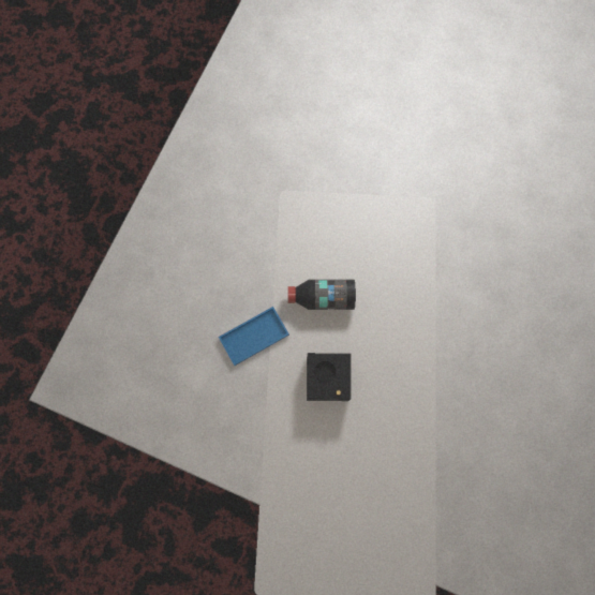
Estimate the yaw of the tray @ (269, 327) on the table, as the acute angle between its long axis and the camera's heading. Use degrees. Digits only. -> 59
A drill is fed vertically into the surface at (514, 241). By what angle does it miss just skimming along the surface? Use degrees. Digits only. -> 90
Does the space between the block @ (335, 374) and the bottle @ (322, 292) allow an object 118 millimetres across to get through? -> no
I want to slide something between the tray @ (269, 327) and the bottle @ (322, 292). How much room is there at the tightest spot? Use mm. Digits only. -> 26
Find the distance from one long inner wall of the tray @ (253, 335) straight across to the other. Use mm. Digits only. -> 51
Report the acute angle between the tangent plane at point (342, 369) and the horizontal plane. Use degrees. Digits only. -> 0
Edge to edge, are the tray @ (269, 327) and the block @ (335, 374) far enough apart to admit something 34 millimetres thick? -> yes
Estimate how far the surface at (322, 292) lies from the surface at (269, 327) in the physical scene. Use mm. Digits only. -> 116
